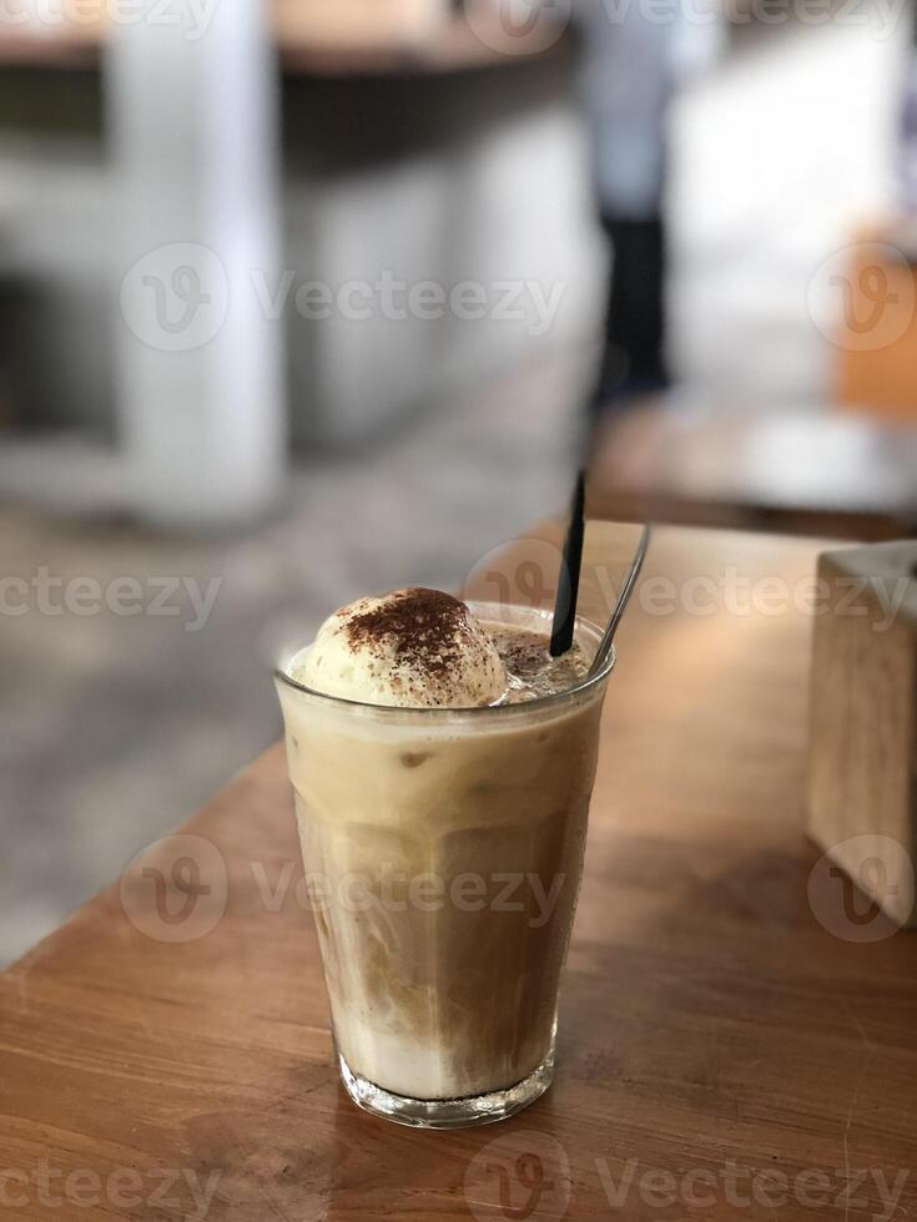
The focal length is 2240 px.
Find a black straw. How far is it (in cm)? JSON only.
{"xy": [570, 572], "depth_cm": 59.8}
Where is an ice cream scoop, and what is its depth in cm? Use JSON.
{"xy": [403, 654], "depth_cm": 58.0}
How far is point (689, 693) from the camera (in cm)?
84.6
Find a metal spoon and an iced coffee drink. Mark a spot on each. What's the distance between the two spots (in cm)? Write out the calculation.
Metal spoon: pixel (621, 602), depth ~ 59.6 cm
Iced coffee drink: pixel (442, 844), depth ~ 57.6 cm
Gap across the image ~ 7.9 cm
Depth gap = 59.6 - 57.6 = 2.0 cm
Distance = sqrt(gap across the image**2 + depth gap**2) = sqrt(7.9**2 + 2.0**2) = 8.1 cm
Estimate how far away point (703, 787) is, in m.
0.77
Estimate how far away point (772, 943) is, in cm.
67.4
